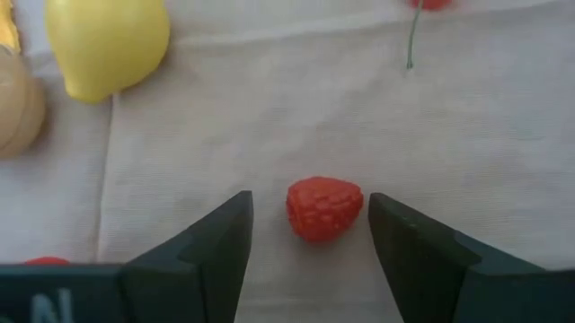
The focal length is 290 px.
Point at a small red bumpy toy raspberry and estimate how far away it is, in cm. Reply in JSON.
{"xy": [324, 207], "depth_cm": 10.4}
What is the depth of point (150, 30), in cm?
11.5
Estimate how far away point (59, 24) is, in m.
0.11
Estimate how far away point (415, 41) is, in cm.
12.7
